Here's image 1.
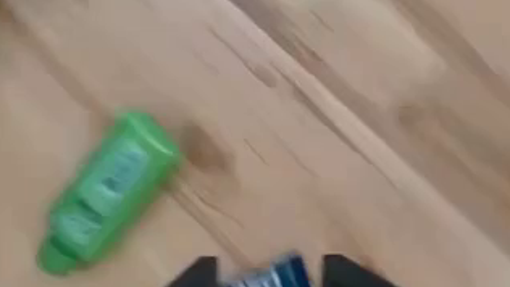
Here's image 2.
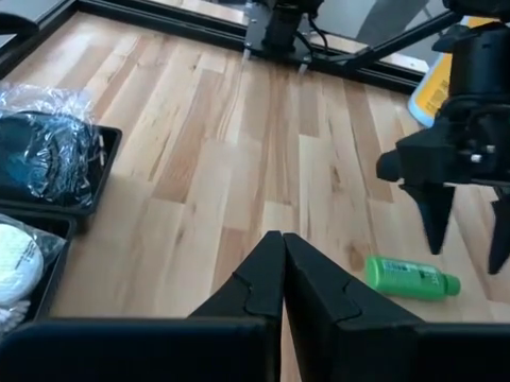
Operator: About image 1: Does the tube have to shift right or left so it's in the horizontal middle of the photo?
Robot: right
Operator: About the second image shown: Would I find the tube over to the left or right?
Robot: right
